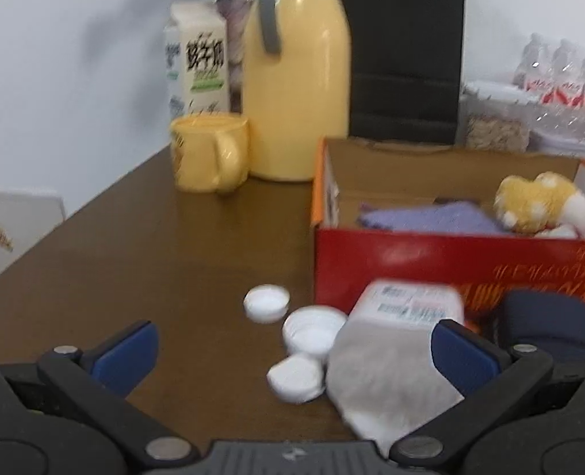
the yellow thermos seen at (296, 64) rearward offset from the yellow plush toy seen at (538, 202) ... 94 mm
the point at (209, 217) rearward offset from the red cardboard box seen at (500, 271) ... 181 mm
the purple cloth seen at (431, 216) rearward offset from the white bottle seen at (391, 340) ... 233 mm
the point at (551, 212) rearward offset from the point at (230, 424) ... 166 mm
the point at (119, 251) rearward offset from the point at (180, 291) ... 53 mm
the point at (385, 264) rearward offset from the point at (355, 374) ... 66 mm
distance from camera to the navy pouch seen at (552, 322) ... 200 mm
